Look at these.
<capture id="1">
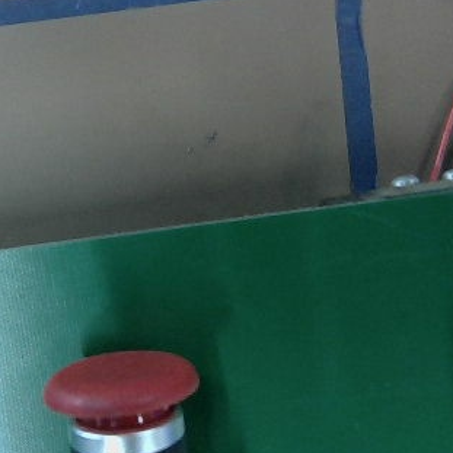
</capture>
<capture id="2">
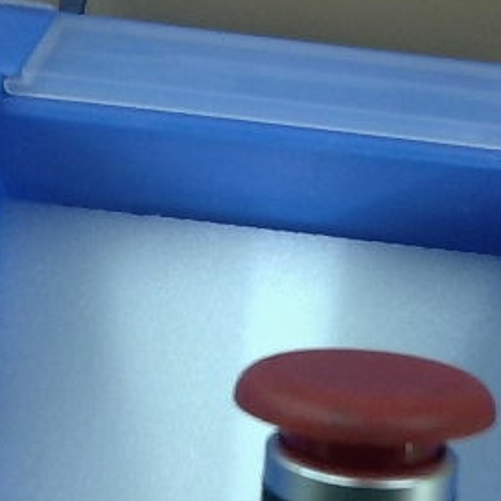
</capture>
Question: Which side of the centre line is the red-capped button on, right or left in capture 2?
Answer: right

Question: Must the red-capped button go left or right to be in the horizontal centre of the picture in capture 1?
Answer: right

